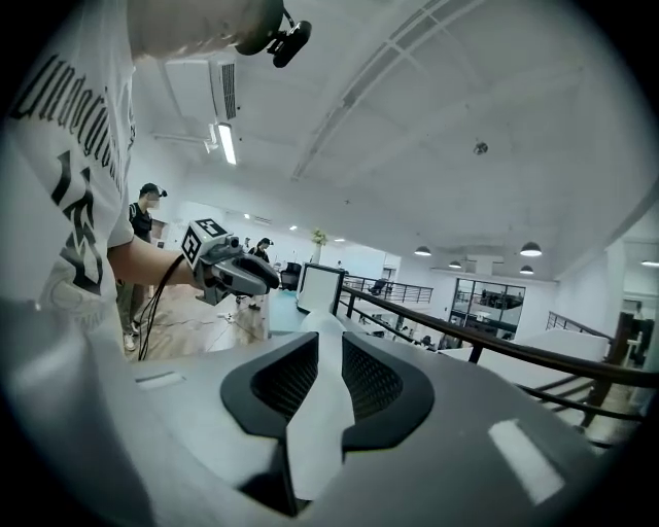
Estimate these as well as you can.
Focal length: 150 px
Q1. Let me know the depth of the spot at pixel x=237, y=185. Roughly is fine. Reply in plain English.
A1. Roughly 335 centimeters from the viewpoint.

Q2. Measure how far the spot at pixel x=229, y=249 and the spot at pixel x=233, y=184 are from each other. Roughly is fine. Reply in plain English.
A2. Straight line: 422 centimeters.

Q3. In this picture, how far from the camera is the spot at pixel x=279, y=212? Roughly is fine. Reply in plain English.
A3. 381 centimeters from the camera.

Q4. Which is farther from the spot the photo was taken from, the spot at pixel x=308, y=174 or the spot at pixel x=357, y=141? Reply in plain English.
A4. The spot at pixel x=308, y=174 is further.

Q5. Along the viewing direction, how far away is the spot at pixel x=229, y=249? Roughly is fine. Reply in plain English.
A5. 27 centimeters, roughly.

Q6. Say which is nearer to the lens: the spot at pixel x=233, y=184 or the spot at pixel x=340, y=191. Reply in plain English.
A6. The spot at pixel x=233, y=184 is in front.

